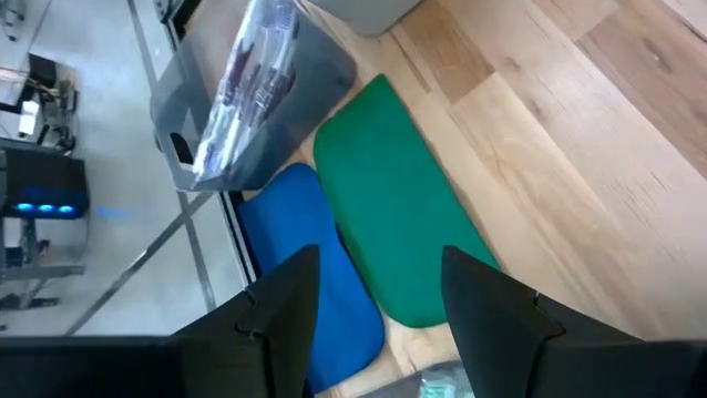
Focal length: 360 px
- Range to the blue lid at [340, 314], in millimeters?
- 307mm or so.
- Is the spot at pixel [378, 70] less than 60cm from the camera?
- Yep.
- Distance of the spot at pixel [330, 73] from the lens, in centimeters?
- Estimated at 30.9cm.
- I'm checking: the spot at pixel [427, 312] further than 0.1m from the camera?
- Yep.
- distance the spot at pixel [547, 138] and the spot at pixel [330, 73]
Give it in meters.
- Somewhere around 0.179m.
